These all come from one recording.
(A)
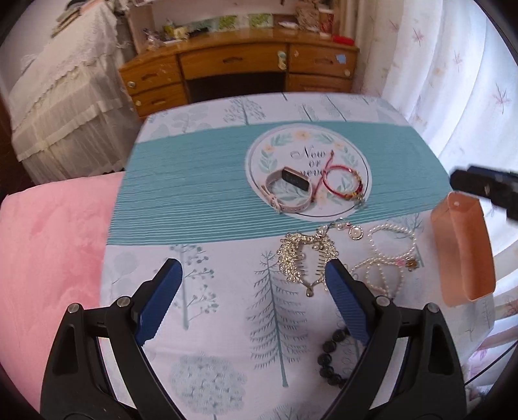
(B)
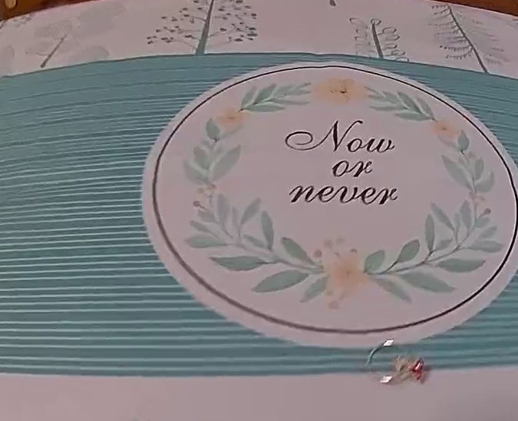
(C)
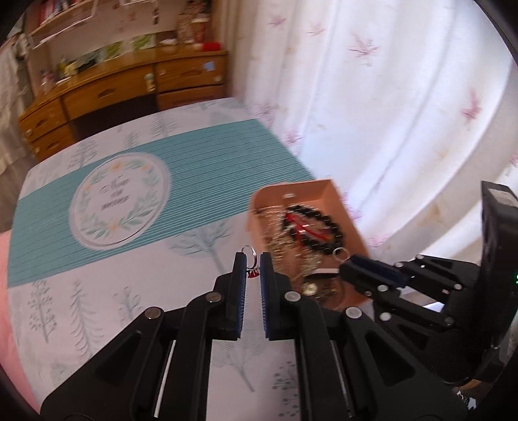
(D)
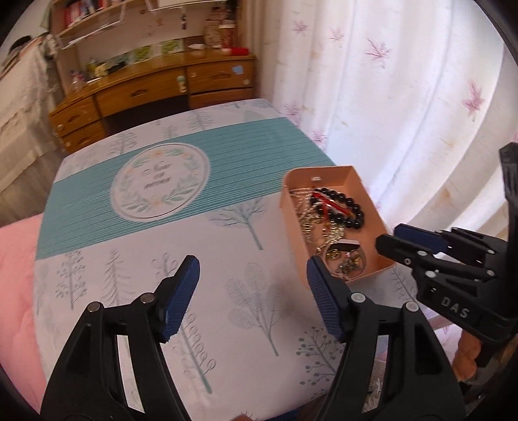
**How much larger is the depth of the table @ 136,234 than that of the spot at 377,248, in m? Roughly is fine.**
The table @ 136,234 is 0.12 m farther back.

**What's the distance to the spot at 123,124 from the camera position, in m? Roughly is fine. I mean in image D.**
It's roughly 0.84 m from the lens.

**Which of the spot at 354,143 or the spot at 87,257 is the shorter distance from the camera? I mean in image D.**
The spot at 87,257 is the nearer one.

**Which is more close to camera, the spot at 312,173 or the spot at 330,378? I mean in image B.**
The spot at 330,378 is nearer the lens.

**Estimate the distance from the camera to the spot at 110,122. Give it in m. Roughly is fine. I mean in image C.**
It's 0.74 m away.

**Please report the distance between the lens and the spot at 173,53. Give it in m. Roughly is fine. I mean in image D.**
Its depth is about 1.01 m.

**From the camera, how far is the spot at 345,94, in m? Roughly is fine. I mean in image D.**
0.38 m or so.

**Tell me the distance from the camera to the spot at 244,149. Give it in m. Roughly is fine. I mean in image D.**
About 0.39 m from the camera.

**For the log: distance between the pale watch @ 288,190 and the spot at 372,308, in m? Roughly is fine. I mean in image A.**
Around 0.22 m, point to point.

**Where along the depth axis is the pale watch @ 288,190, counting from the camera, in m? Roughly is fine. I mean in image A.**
It's 0.27 m away.

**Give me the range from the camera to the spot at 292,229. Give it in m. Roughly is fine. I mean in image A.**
Looks like 0.24 m.

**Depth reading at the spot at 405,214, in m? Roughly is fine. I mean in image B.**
0.22 m.

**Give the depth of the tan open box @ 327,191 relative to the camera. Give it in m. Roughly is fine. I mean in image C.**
Looks like 0.29 m.

